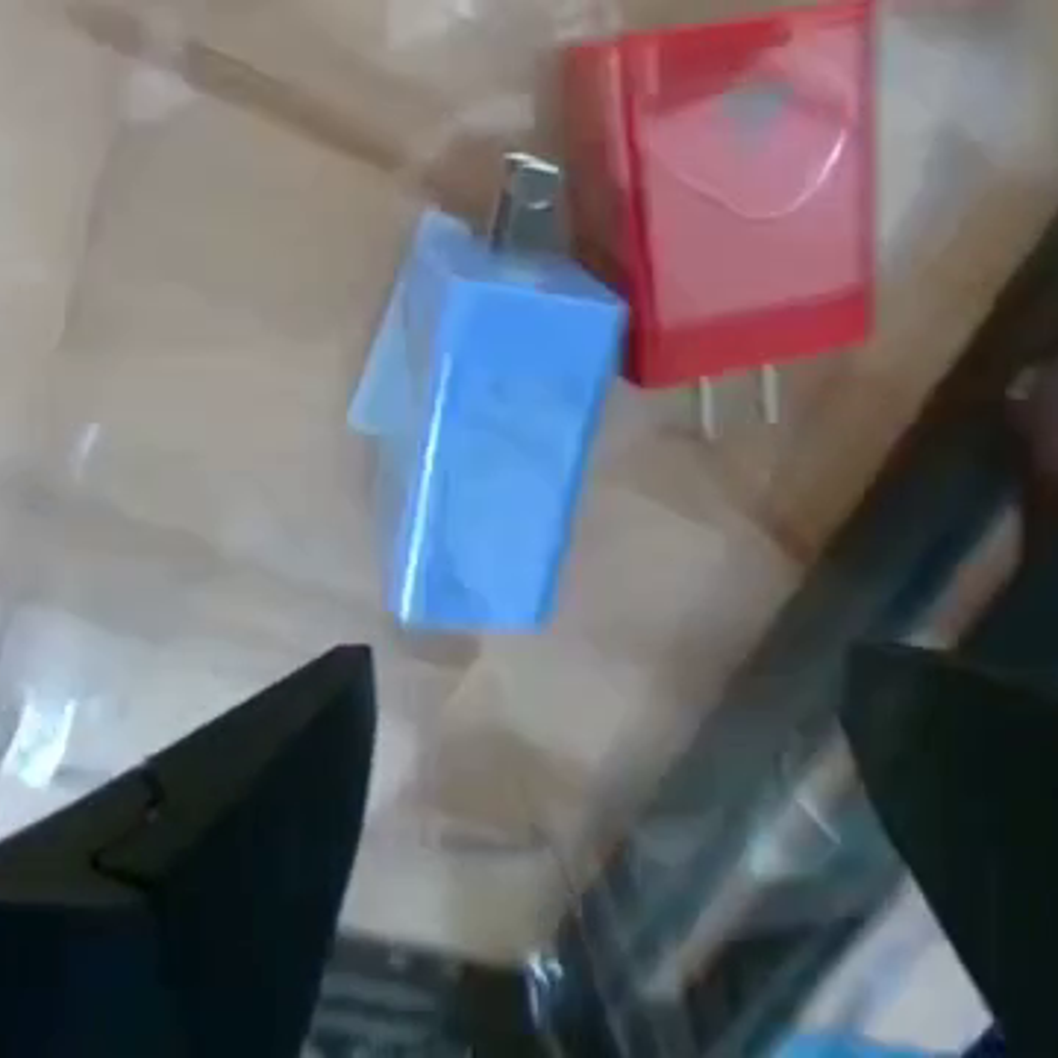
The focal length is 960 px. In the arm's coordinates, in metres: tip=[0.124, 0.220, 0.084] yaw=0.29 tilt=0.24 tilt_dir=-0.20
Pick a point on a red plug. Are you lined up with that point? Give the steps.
Red plug: at (721, 113)
Going straight down, the gripper lands at: (539, 512)
Gap right in the image ≈ 0.034 m
Gap up in the image ≈ 0.056 m
Image right, in the arm's axes = (cos(yaw), sin(yaw)) = (cos(0.29), sin(0.29)) = (0.958, 0.286)
Image up, in the arm's axes = (-sin(yaw), cos(yaw)) = (-0.286, 0.958)
Move = gap right * image right + gap up * image up = 0.034 * (0.958, 0.286) + 0.056 * (-0.286, 0.958) = (0.017, 0.063) m
New position = tip + move = (0.124, 0.220) + (0.017, 0.063) = (0.141, 0.283) m
Length of the move = sqrt(0.017^2 + 0.063^2) = 0.065 m
Lined up (within 0.02 m)? 0.065 >= 0.02, so no
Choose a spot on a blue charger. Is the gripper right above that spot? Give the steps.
Blue charger: at (492, 365)
Going straight down, the gripper lands at: (539, 512)
Gap right in the image ≈ -0.007 m
Gap up in the image ≈ 0.024 m
Image right, in the arm's axes = (cos(yaw), sin(yaw)) = (cos(0.29), sin(0.29)) = (0.958, 0.286)
Image up, in the arm's axes = (-sin(yaw), cos(yaw)) = (-0.286, 0.958)
Move = gap right * image right + gap up * image up = -0.007 * (0.958, 0.286) + 0.024 * (-0.286, 0.958) = (-0.014, 0.021) m
New position = tip + move = (0.124, 0.220) + (-0.014, 0.021) = (0.110, 0.241) m
Length of the move = sqrt((-0.014)^2 + 0.021^2) = 0.025 m
Lined up (within 0.02 m)? 0.025 >= 0.02, so no
